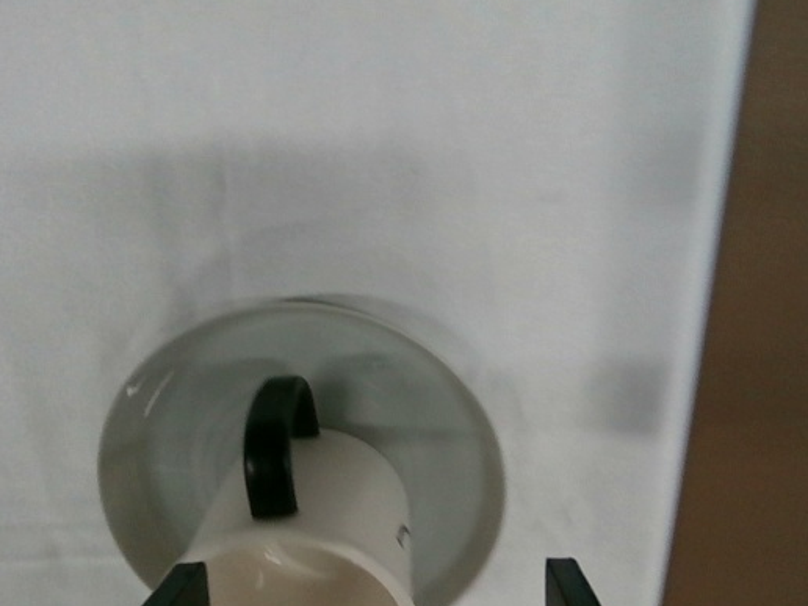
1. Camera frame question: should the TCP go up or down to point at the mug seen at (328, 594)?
down
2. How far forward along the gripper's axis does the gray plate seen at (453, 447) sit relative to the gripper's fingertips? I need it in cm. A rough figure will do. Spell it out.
eleven centimetres
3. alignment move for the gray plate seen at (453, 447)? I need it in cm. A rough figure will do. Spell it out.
right: three centimetres, then up: one centimetre
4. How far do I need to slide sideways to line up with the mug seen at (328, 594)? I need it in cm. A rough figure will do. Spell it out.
left: three centimetres
